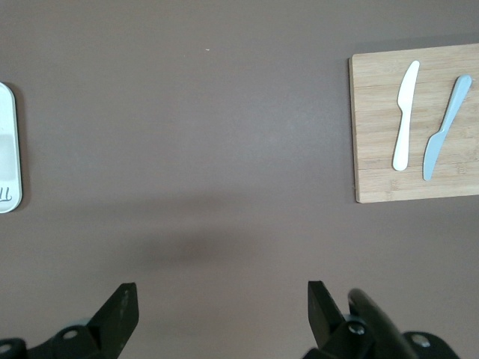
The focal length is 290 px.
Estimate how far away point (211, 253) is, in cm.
49.4
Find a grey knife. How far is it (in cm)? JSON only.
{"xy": [444, 127], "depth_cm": 45.6}
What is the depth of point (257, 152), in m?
0.48
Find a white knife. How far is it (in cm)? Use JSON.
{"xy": [405, 117], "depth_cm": 45.6}
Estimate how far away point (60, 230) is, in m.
0.49
